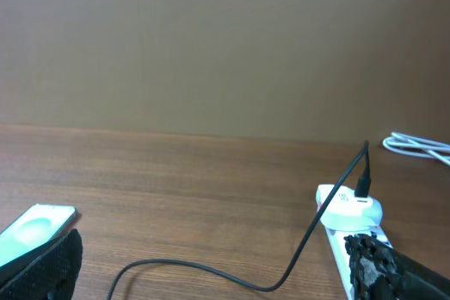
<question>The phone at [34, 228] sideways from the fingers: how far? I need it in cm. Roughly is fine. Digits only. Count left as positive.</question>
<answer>+23</answer>
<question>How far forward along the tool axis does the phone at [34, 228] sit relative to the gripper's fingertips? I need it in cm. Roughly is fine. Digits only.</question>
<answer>20</answer>
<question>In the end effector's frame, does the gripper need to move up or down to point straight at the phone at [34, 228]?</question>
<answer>down</answer>
